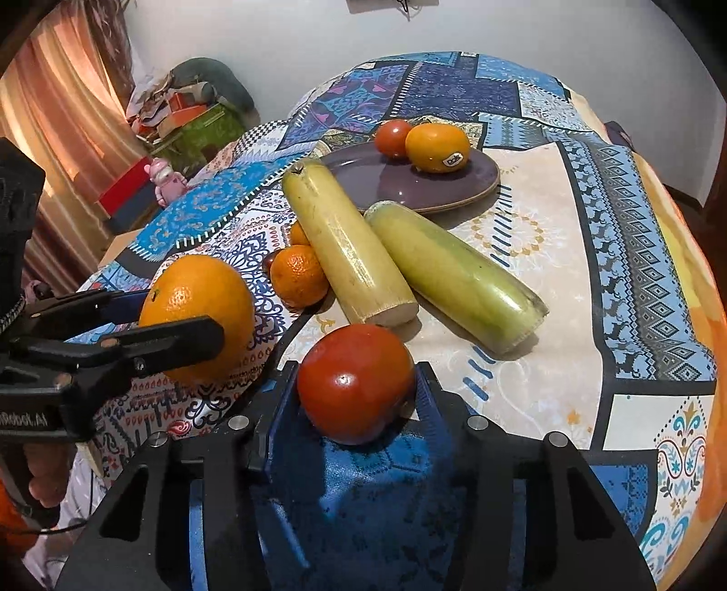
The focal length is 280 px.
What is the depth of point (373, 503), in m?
0.09
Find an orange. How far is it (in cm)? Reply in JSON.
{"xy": [435, 146], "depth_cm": 21.7}
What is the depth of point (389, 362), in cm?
9.8
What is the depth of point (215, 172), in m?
0.90
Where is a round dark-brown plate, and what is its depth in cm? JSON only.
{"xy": [367, 175], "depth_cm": 27.0}
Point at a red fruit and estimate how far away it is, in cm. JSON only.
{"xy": [357, 376], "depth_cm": 9.2}
